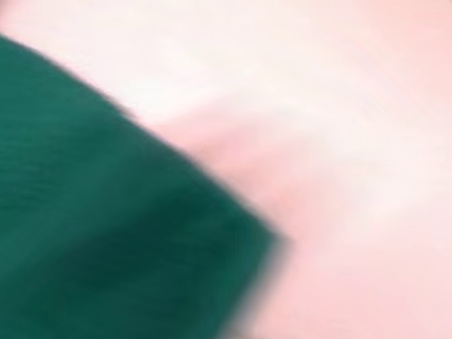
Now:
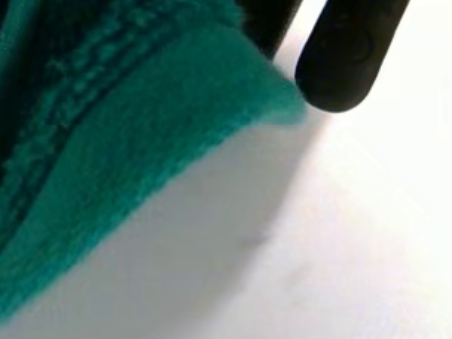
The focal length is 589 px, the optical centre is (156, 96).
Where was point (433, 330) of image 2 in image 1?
out of view
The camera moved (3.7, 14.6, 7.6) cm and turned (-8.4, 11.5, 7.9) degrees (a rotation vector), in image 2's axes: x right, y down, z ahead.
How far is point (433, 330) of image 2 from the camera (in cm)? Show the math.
Same point in image 1: out of view, so can't triangulate
Depth ≈ 12.9 cm
